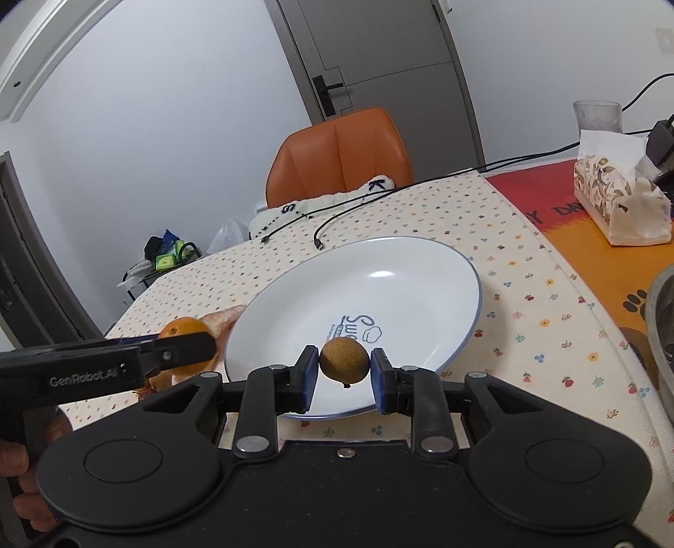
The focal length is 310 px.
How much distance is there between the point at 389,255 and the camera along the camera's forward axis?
0.304 meters

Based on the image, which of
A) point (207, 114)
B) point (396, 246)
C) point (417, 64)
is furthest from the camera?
point (207, 114)

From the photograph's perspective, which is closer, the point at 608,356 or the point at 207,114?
the point at 608,356

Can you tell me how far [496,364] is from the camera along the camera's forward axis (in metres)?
0.190

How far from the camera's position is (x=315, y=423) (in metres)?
0.200

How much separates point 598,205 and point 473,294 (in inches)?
8.33

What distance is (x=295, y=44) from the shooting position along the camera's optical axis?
131.9 cm

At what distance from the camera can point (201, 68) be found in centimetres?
136.5

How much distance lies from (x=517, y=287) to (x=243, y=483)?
257 mm

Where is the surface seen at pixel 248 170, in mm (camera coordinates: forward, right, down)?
(1701, -574, -633)

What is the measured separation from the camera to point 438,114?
1515 mm

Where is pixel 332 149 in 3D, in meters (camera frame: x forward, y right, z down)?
(0.903, -0.044, -0.394)

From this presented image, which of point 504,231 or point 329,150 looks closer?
point 504,231

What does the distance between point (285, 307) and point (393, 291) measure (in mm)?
105

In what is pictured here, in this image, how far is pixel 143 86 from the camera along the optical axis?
137.1 cm

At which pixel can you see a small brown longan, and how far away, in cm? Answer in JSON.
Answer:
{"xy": [343, 361], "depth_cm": 12.7}

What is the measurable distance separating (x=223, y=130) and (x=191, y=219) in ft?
2.062

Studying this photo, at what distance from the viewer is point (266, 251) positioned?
0.521 meters
